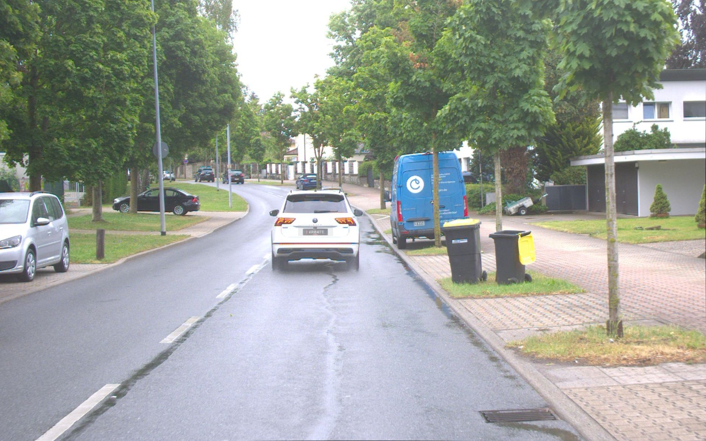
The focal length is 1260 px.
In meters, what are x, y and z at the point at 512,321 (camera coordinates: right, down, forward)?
(1.96, 1.27, 15.25)

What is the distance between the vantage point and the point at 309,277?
976 inches

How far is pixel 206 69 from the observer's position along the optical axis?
167 ft

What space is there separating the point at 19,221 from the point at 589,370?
14946 mm

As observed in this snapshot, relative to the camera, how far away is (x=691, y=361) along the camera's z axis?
35.9 ft

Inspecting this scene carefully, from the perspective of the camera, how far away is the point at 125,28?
4028 cm

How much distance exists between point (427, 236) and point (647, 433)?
26.1 m

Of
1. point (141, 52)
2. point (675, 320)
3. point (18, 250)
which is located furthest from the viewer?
point (141, 52)

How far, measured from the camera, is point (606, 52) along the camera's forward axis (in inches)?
444

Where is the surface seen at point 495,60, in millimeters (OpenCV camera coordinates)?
(2325, -2481, 20228)

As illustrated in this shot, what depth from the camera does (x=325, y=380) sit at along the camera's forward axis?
1072 centimetres

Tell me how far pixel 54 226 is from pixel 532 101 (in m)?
9.26

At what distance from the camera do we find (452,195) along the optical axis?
3404cm

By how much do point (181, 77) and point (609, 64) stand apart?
40475 millimetres

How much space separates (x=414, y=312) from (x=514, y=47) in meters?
5.64

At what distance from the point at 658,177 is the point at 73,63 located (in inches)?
943

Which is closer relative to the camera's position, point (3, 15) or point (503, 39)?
point (3, 15)

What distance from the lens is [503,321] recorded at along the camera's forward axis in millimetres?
15288

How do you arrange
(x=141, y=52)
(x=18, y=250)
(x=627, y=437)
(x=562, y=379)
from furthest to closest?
(x=141, y=52) → (x=18, y=250) → (x=562, y=379) → (x=627, y=437)

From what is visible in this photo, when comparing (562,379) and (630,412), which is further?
(562,379)

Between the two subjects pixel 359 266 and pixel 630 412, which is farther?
pixel 359 266

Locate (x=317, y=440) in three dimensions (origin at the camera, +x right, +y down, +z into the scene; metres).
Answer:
(-0.21, 1.43, 8.06)

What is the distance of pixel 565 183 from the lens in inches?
2693
